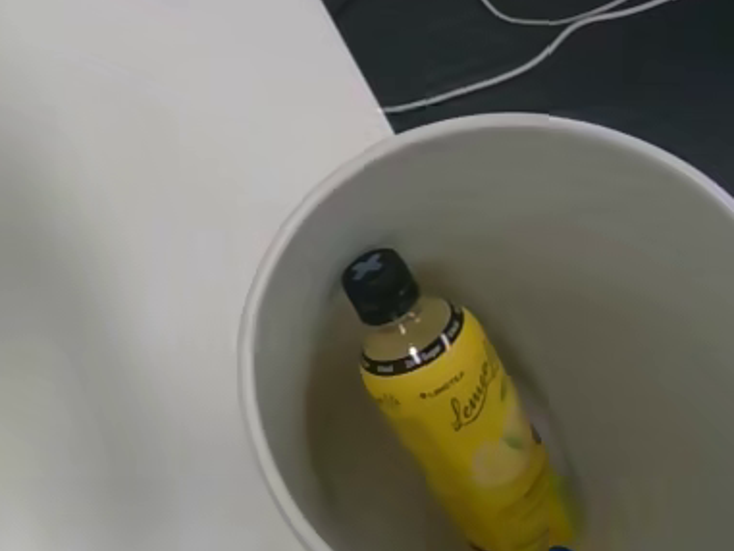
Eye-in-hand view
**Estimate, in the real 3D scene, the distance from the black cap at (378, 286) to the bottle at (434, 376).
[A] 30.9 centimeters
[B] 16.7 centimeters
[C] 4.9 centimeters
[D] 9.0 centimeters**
C

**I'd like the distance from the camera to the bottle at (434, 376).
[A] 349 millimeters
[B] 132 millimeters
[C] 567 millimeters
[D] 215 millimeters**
A

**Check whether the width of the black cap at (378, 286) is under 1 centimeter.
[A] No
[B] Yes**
A

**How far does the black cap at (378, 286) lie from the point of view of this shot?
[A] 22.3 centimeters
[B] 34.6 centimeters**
B

